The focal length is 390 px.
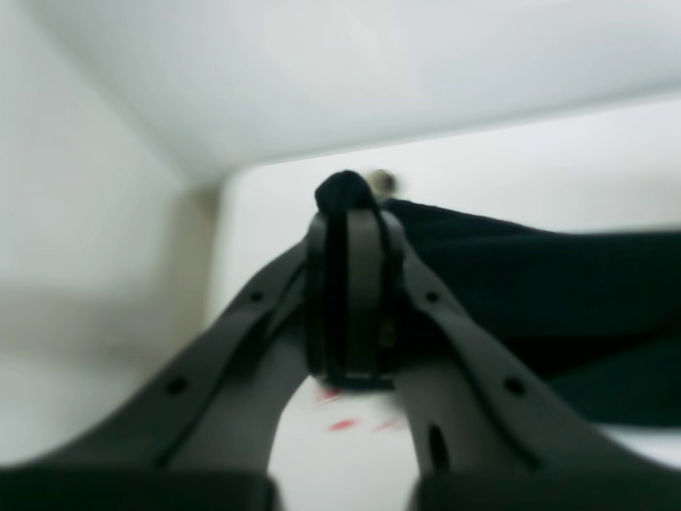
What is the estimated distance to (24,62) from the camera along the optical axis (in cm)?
43.1

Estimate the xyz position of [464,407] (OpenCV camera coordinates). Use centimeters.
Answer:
(2.2, 2.6, 6.6)

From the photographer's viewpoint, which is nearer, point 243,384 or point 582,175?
point 243,384

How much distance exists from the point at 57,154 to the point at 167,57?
0.175m

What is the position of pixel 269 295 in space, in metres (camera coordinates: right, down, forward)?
(-0.016, 0.009, 0.088)

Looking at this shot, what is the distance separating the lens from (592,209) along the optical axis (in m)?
0.428

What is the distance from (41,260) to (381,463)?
42.7cm

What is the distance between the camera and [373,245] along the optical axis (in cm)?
9.9

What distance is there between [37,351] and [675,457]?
61.8cm

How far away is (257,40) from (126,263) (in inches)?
13.22

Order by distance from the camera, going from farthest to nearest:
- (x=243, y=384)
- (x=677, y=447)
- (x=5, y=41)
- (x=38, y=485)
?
1. (x=5, y=41)
2. (x=677, y=447)
3. (x=243, y=384)
4. (x=38, y=485)

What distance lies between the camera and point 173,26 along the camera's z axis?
1.497 ft

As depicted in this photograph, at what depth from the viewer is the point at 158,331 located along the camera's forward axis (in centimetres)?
56.3

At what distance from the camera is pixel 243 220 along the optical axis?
58.8cm

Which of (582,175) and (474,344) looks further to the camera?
(582,175)

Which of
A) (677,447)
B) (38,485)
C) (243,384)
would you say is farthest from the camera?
(677,447)

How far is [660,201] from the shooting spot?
40.8 cm

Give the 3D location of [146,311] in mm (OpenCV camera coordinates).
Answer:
(-275, 79, 552)

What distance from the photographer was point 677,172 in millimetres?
417

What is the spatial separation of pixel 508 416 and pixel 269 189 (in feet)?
1.893

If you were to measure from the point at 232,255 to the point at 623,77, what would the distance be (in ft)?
1.844

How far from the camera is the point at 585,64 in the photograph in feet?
1.510

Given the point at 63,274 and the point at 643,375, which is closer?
the point at 643,375
